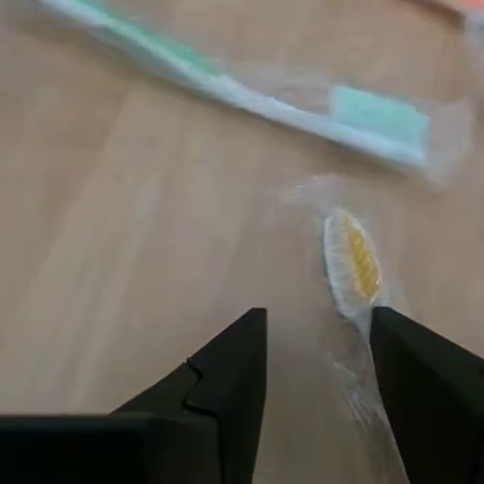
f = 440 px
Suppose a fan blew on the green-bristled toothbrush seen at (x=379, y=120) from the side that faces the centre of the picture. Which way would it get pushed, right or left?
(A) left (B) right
B
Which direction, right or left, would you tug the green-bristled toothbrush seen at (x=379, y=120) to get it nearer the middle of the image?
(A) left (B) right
A
